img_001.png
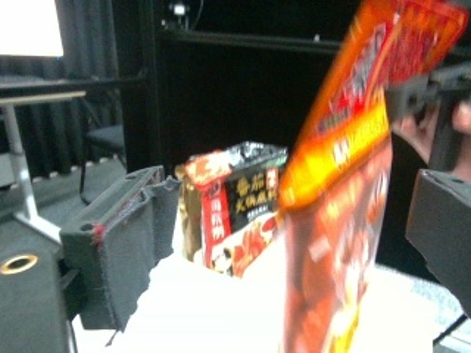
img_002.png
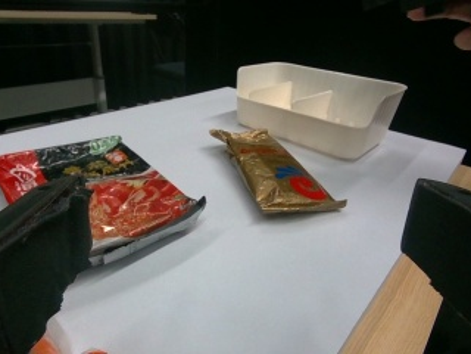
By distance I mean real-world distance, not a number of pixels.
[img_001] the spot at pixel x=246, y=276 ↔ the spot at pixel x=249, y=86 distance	97.5 cm.
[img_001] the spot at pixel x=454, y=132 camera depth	25.8 cm.
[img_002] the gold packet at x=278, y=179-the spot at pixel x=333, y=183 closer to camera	The gold packet at x=278, y=179.
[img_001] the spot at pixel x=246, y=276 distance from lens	45.8 cm.
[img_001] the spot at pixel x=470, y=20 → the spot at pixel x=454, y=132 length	8.8 cm.
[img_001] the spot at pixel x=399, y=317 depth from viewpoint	43.8 cm.
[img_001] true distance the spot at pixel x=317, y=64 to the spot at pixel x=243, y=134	41.8 cm.
